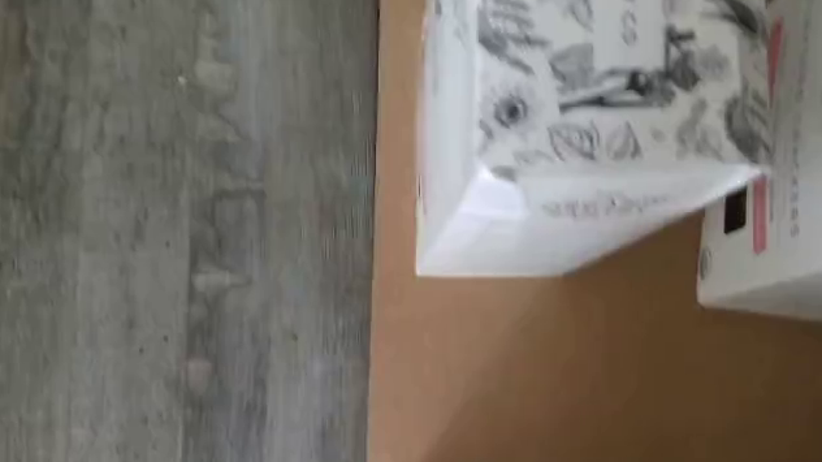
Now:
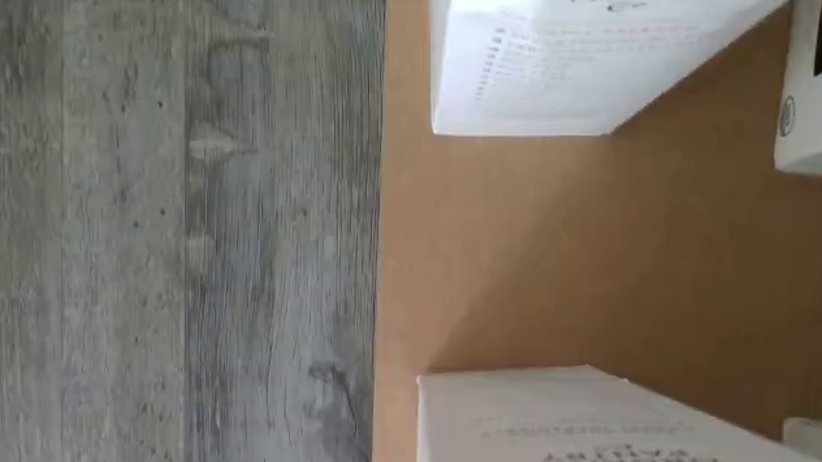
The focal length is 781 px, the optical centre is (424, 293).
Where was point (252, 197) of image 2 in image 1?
[248, 324]
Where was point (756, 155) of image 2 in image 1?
[679, 294]
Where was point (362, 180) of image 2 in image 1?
[345, 308]
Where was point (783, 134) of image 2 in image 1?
[703, 278]
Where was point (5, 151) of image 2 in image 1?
[22, 286]
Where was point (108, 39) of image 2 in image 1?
[122, 188]
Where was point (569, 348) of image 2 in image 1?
[533, 457]
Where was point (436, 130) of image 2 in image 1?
[419, 272]
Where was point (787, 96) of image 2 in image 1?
[702, 248]
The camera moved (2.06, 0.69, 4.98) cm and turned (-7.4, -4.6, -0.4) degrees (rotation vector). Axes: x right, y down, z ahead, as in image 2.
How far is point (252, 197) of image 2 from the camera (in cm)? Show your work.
Match in image 1: (248, 324)
Lens distortion: small
Without the rotation = (248, 324) rotated by (7.4, 4.6, 0.4) degrees = (313, 222)
Shift in x = 313 − 252 = 61 px
Pixels from centre = 313 − 424 = -111 px
Depth = (focal length × move right − pixels from centre × move ahead) / shift = (781 × 2.06 − (-111) × 4.98) / 61 = (1608.86 − (-552.78)) / 61 = 2161.64 / 61 = 35.4 cm
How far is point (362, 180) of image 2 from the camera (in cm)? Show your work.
Match in image 1: (345, 308)
Lens distortion: small
Without the rotation = (345, 308) rotated by (7.4, 4.6, 0.4) degrees = (408, 207)
Shift in x = 408 − 362 = 46 px
Pixels from centre = 408 − 424 = -16 px
Depth = (focal length × move right − pixels from centre × move ahead) / shift = (781 × 2.06 − (-16) × 4.98) / 46 = (1608.86 − (-79.68)) / 46 = 1688.54 / 46 = 36.7 cm
